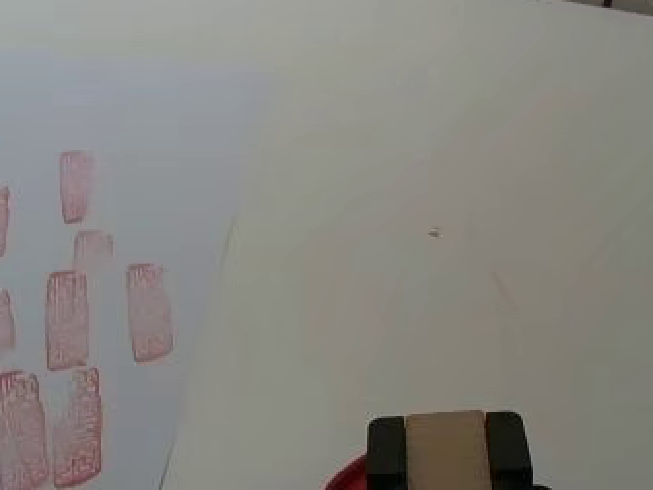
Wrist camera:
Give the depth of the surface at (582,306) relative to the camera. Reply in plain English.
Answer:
The surface at (582,306) sits about 27.6 centimeters away.
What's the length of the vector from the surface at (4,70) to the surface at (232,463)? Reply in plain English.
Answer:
My estimate is 23.3 centimeters.
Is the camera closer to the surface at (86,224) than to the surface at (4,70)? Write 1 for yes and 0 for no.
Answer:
1
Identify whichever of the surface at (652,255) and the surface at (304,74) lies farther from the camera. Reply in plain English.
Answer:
The surface at (304,74), I'd say.
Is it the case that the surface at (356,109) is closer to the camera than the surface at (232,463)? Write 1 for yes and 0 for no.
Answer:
0
